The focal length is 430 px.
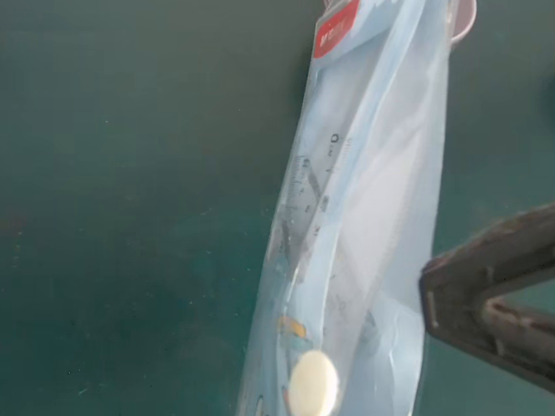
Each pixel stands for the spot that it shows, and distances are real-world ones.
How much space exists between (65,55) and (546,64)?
0.413m

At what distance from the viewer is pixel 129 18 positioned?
32.3 centimetres

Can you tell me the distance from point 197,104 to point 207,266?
0.362 feet

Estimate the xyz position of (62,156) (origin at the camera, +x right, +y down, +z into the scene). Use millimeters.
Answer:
(-129, -29, 268)

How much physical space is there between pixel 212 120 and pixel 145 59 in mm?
64

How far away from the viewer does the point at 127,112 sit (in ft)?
0.950

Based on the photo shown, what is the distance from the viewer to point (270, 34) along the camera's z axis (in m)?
0.346

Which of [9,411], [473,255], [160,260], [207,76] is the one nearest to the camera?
[473,255]

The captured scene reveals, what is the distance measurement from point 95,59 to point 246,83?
0.337ft

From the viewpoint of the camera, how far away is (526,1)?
0.442m

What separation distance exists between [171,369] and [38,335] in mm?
69

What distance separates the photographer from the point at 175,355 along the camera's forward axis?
234 millimetres

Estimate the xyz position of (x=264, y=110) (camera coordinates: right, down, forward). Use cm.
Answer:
(-0.9, -6.5, 31.3)

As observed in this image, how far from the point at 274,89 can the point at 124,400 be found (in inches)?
8.49

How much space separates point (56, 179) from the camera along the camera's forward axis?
26.1 cm

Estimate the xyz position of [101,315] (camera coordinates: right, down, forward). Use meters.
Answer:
(-0.094, 0.054, 0.235)

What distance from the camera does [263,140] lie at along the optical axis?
11.92 inches

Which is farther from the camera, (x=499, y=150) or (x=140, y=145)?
(x=499, y=150)

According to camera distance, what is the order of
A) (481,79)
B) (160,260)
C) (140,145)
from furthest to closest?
(481,79), (140,145), (160,260)

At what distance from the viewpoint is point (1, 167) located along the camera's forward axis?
0.844 ft

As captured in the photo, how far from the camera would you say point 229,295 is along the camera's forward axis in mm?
253

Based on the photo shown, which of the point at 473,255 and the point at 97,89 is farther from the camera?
the point at 97,89

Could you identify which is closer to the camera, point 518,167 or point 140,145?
point 140,145
